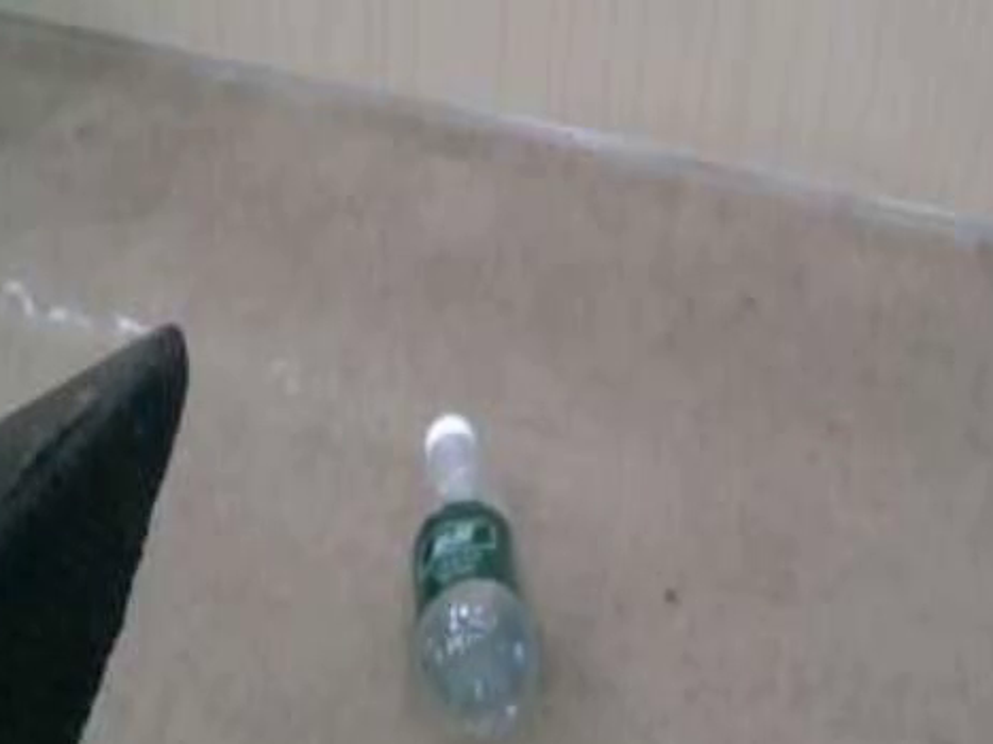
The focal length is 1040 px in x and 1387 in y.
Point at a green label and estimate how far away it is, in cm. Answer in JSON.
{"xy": [464, 543], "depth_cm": 51.4}
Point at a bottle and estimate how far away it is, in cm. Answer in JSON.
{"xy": [473, 621], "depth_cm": 49.1}
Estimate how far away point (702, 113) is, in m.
1.092
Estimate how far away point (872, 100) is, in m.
1.050
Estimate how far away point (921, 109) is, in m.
1.042
